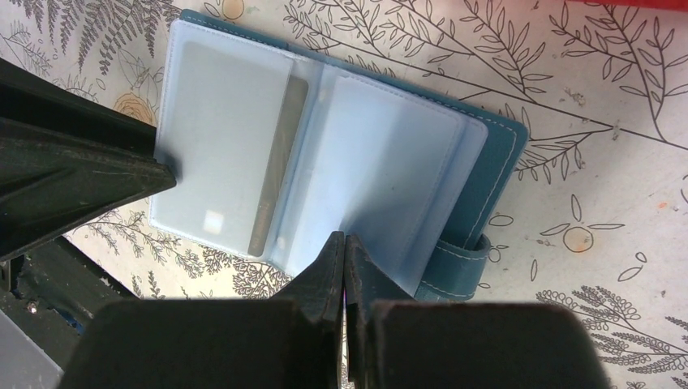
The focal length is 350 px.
<question>Can you tell me which is farther away, the point at [502, 235] or the point at [213, 130]?</question>
<answer>The point at [213, 130].</answer>
<question>If you stretched a string from the point at [502, 235] straight to the point at [213, 130], how long would it be? Roughly is fine.</question>
<answer>Approximately 0.13 m.</answer>
<question>The point at [614, 102] is how far from the camera? Roughly is fine.</question>
<answer>Approximately 0.11 m.</answer>
<question>How far away does the point at [442, 32] sit from the point where this was shot? Roughly is fine.</question>
<answer>Approximately 0.13 m.</answer>
<question>Is the point at [103, 264] or the point at [666, 182] the nearer one?</question>
<answer>The point at [666, 182].</answer>
<question>Where along the depth axis is the point at [367, 110], counting from the camera? Roughly is fine.</question>
<answer>Approximately 0.13 m.</answer>
